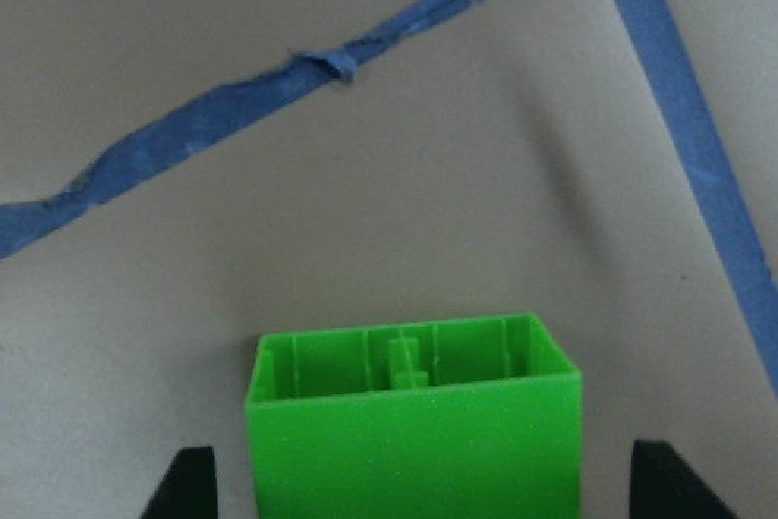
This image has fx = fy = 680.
The green block at (410, 442): how far above or below the gripper axis, as the wrist camera sees it? (Unit: cm)
=> up: 1.9 centimeters
How far must I translate sideways so my jaws align with the green block at (410, 442)? (Unit: cm)
=> left: 0.4 centimeters
Along the viewing direction, how far away is the green block at (410, 442)? (Unit: cm)
=> 12.6 centimeters
